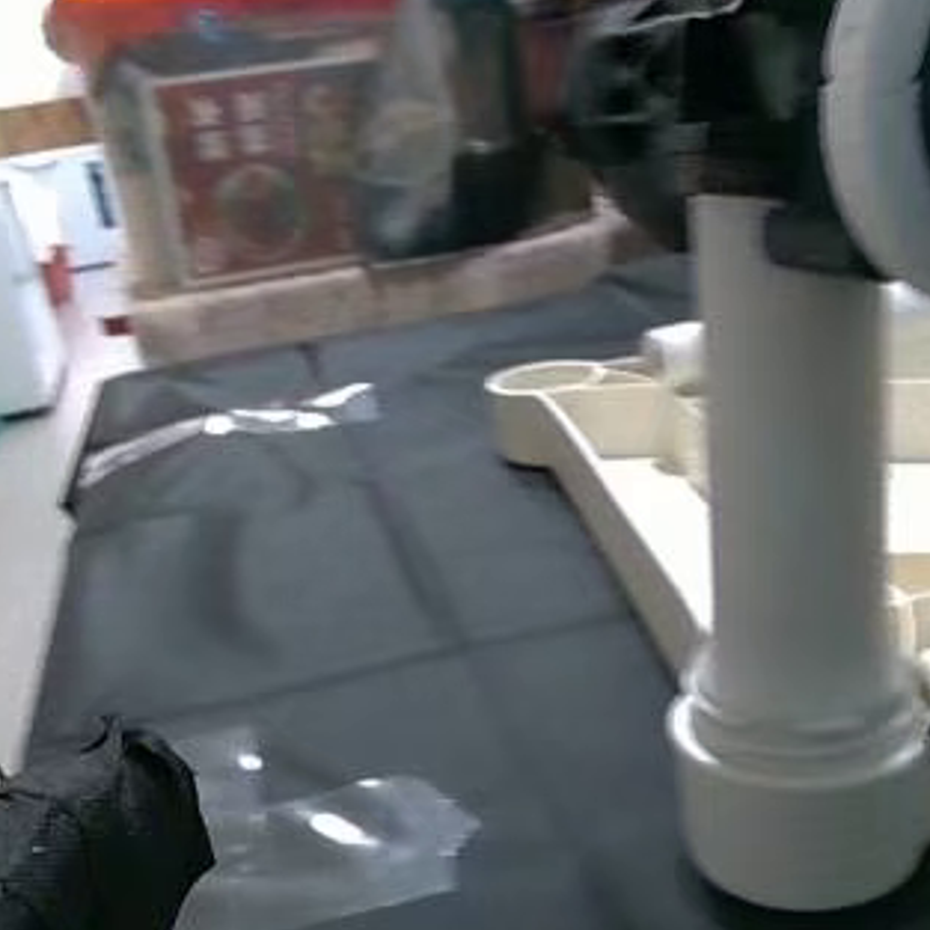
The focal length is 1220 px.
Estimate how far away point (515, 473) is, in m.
0.559
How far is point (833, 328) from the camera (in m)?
0.220
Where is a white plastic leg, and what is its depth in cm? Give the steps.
Pixel: (818, 794)
Opposite edges: (733, 199), (829, 906)
Apparent span = sqrt((829 - 733)**2 + (906 - 199)**2) = 713 px
Actual span ~ 14.9 cm
Depth = focal length * actual span / apparent span = 1220 * 14.9 / 713 = 25.5 cm
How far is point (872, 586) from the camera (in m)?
0.245
